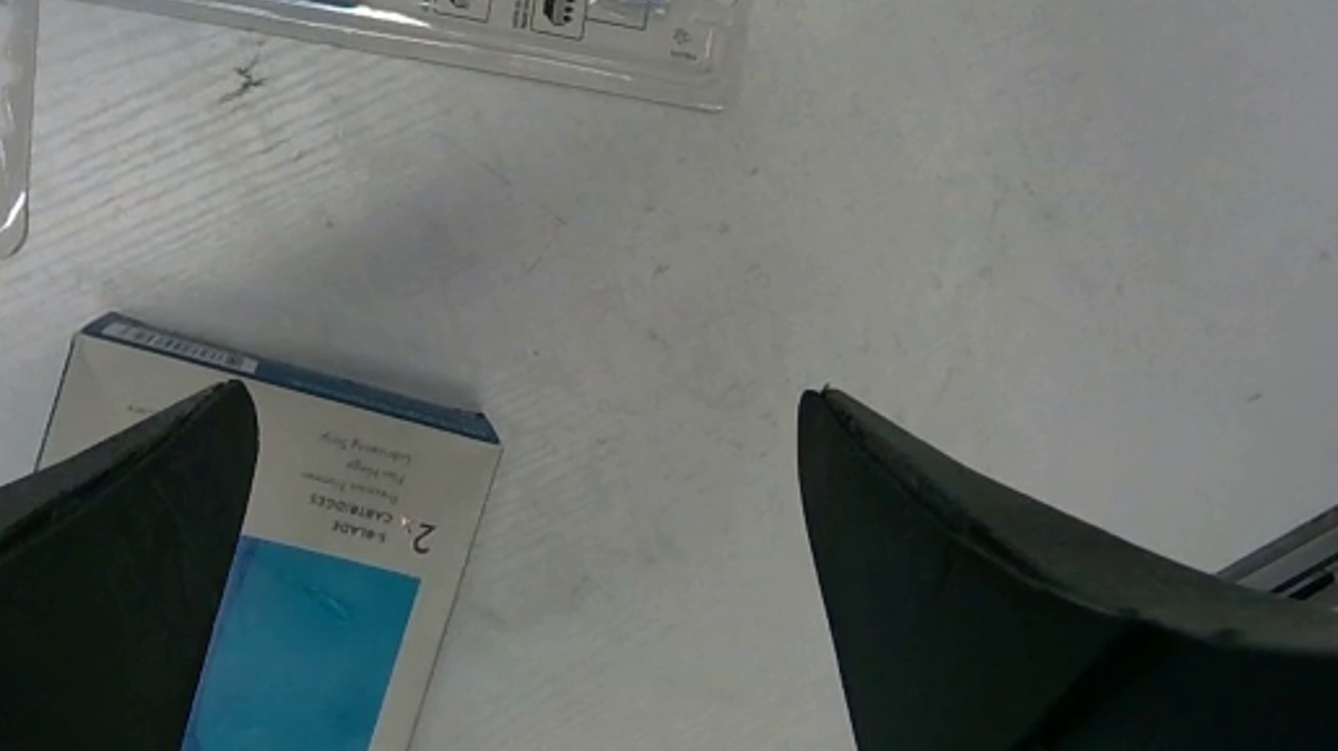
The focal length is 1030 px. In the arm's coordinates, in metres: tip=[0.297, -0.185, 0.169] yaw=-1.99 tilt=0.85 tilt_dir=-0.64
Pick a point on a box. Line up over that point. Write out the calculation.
Box: at (370, 489)
Spot straight below the gripper: (431, 311)
Offset right in the image ≈ -0.020 m
Offset up in the image ≈ -0.044 m
Image right, in the arm's axes = (cos(yaw), sin(yaw)) = (cos(-1.99), sin(-1.99)) = (-0.407, -0.913)
Image up, in the arm's axes = (-sin(yaw), cos(yaw)) = (0.913, -0.407)
Move = offset right × image right + offset up × image up = -0.020 × (-0.407, -0.913) + (-0.044) × (0.913, -0.407) = (-0.032, 0.036) m
Target = tip + move = (0.297, -0.185) + (-0.032, 0.036) = (0.265, -0.149) m
Distance to move = √((-0.032)² + 0.036²) = 0.048 m
Already lined up (within 0.02 m)? 0.048 ≥ 0.02, so no
